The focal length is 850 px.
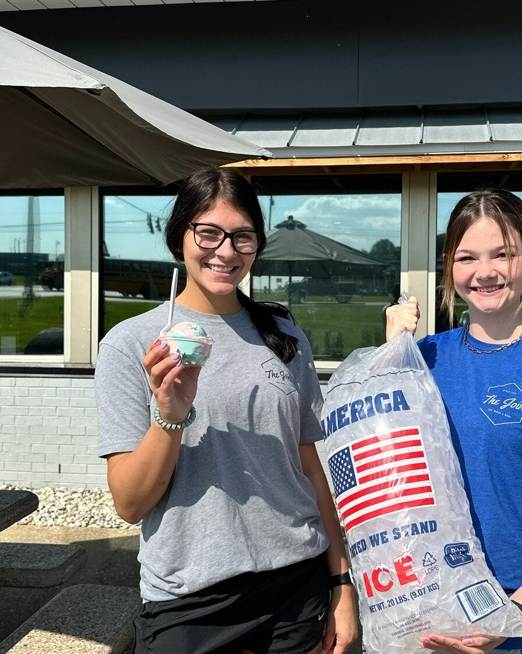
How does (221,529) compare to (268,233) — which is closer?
(221,529)

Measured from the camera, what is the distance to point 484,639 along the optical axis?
65.0 inches

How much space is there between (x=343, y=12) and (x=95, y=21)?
6.68ft

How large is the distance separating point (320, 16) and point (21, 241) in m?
3.14

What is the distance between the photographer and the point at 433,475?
1730mm

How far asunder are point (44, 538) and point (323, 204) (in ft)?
10.7

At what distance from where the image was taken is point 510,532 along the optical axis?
1767mm

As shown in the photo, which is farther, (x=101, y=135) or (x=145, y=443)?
(x=101, y=135)

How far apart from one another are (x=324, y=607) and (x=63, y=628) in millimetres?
1345

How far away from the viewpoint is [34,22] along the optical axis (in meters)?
7.00

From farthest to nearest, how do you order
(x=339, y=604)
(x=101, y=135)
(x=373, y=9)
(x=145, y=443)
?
(x=373, y=9) → (x=101, y=135) → (x=339, y=604) → (x=145, y=443)

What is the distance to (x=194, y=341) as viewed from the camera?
1.64 metres

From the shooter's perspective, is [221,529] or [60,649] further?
[60,649]

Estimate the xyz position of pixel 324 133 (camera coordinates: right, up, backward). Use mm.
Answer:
(474, 1450, -6294)

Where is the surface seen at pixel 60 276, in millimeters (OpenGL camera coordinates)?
(-1691, 429, -7292)

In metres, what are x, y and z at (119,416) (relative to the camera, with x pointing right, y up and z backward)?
(-0.30, -0.19, -1.83)

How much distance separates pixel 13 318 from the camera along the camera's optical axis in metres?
7.41

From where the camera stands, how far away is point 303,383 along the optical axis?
211 cm

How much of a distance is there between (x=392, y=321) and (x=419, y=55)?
4.91 m

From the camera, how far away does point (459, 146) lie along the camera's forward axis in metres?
5.85

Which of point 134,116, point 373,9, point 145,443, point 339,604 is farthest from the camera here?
point 373,9

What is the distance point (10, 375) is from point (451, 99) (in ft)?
13.4

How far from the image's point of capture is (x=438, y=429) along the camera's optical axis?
5.82ft
